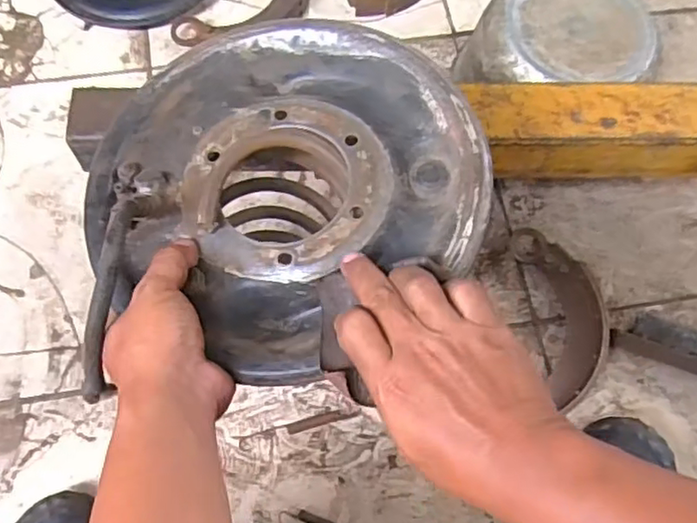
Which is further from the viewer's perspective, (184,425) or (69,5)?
(69,5)

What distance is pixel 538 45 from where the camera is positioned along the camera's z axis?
70.6 centimetres

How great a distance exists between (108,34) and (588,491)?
78.3 cm

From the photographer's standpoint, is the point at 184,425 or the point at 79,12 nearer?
the point at 184,425

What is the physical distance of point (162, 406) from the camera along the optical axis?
1.037 feet

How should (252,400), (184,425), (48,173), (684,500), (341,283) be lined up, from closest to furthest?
(684,500), (184,425), (341,283), (252,400), (48,173)

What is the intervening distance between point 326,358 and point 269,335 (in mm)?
51

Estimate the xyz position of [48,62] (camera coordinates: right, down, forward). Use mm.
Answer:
(-380, -250, 801)

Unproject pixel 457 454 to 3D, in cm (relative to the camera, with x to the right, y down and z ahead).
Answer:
(5.3, 9.5, 31.3)

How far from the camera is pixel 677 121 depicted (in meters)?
0.641

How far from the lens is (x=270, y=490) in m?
0.643

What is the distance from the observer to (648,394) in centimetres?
71.4

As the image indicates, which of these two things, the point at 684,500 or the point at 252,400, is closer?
the point at 684,500

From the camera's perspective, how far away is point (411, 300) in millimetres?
342

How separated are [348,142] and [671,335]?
1.496 ft

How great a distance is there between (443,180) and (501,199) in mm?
362

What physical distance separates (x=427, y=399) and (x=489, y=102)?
0.386m

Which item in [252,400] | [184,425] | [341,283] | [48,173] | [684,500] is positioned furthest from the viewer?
[48,173]

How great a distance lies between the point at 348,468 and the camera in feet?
2.143

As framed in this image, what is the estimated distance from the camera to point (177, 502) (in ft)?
0.927

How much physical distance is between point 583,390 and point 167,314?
0.483 meters

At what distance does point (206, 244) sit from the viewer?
42.7 centimetres

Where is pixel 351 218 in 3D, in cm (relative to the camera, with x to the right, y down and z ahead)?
(0.2, -2.8, 42.2)
